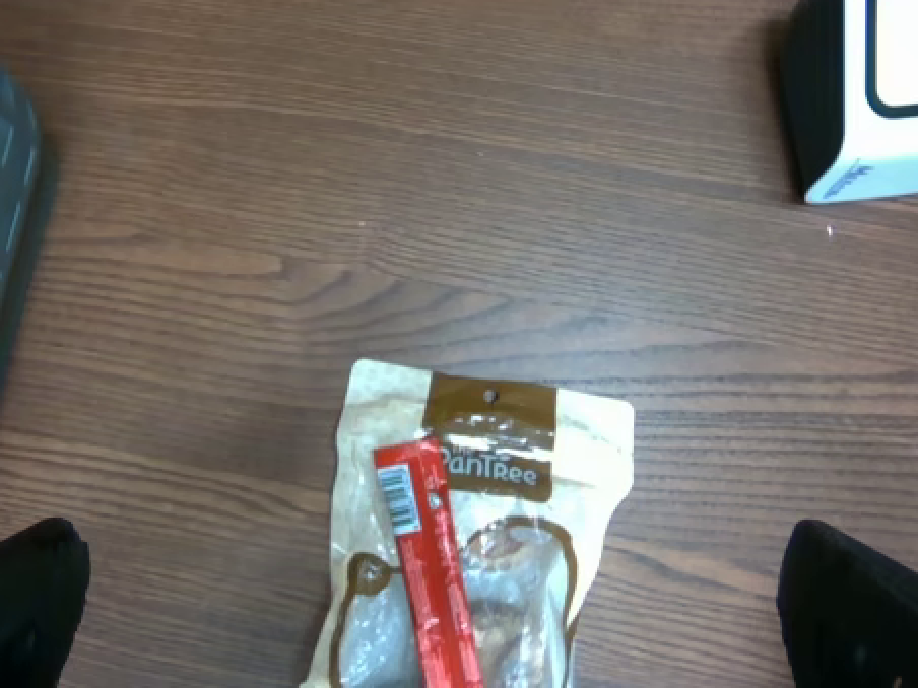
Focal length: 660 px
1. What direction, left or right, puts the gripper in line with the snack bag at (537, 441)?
right
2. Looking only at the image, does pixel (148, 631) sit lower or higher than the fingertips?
lower
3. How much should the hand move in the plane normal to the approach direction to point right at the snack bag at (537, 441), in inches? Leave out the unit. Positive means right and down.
[2.3, 5.2]
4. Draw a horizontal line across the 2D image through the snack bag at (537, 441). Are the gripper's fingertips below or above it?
below
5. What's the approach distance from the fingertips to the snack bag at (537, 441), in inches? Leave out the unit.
8.3
